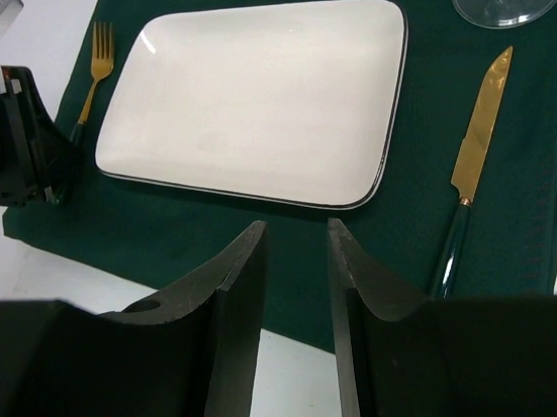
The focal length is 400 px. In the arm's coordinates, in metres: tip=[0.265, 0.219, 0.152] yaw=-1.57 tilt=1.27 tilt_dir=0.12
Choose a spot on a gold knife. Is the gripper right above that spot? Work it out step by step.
Gold knife: pixel (481, 134)
Where the gripper would land: (374, 272)
Gap right in the picture ≈ 0.076 m
Gap up in the picture ≈ 0.081 m
Picture right, in the arm's axes = (cos(yaw), sin(yaw)) = (cos(-1.57), sin(-1.57)) = (0.001, -1.000)
Picture up, in the arm's axes = (-sin(yaw), cos(yaw)) = (1.000, 0.001)
Move = gap right * picture right + gap up * picture up = 0.076 * (0.001, -1.000) + 0.081 * (1.000, 0.001) = (0.081, -0.076) m
Goal = tip + move = (0.265, 0.219) + (0.081, -0.076) = (0.346, 0.143) m
Distance to move = sqrt(0.081^2 + (-0.076)^2) = 0.111 m
Lined up (within 0.02 m)? 0.111 >= 0.02, so no
